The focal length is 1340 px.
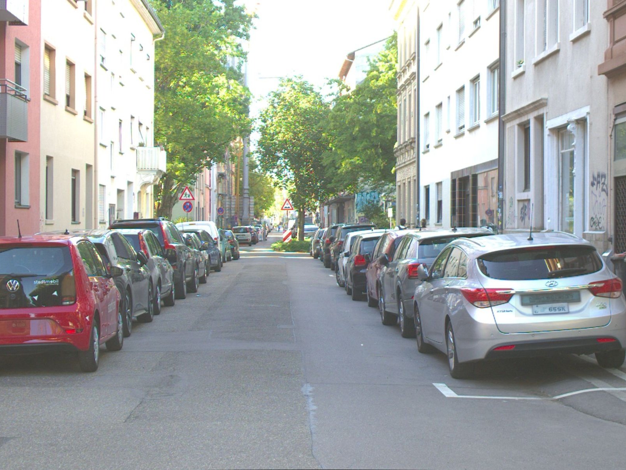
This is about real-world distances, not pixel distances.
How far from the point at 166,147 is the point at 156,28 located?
6468 mm

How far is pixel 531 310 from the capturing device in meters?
13.2

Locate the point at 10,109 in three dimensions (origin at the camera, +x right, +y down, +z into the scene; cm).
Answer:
(-660, -271, 2922)

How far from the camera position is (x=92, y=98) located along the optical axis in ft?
140

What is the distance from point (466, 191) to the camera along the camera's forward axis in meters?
43.0

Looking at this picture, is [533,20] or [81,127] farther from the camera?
[81,127]

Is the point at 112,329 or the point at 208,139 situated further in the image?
the point at 208,139

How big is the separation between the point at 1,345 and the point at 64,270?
101 centimetres

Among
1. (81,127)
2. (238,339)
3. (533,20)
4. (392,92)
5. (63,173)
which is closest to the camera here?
(238,339)

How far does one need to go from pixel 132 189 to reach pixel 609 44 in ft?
114

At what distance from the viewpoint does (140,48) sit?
185 feet

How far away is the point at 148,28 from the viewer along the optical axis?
59.3 m

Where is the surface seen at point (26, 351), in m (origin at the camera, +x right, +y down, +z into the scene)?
(-2.99, 1.21, 13.96)

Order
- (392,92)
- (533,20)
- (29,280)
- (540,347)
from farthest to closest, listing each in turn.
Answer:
(392,92) > (533,20) > (29,280) > (540,347)

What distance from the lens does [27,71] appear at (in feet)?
106

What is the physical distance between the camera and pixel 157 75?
63.5 m

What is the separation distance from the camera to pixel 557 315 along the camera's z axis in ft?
43.3

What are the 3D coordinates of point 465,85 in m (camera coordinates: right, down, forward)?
(4.85, -4.73, 42.71)

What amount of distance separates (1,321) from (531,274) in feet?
17.8

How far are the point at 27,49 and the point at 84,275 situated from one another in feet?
63.5

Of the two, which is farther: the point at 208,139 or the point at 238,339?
the point at 208,139

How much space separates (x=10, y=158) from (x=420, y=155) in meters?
28.6

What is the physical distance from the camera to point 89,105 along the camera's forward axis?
41.9m
